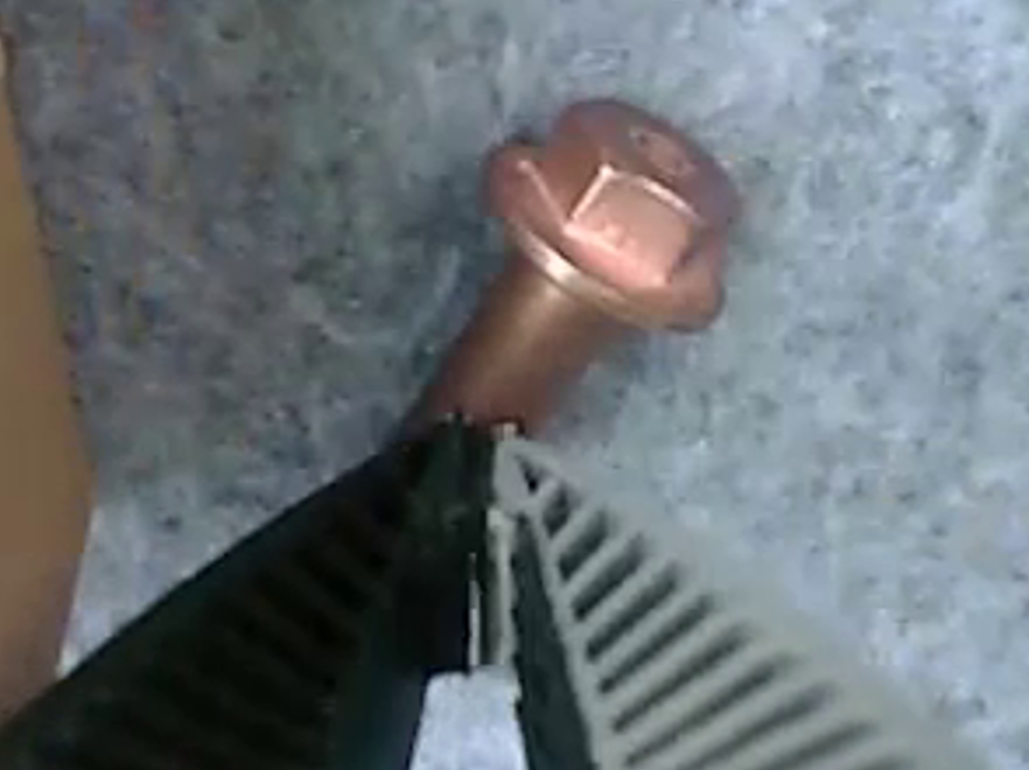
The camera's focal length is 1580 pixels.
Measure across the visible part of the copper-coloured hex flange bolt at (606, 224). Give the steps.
Real size: about 2.6 cm
Endpoints: (544, 423), (642, 112)
Apparent size = sqrt((642 - 544)^2 + (423 - 112)^2) = 326 px
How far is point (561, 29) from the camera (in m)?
0.111
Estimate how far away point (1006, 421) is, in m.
0.132
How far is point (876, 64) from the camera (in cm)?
11.6
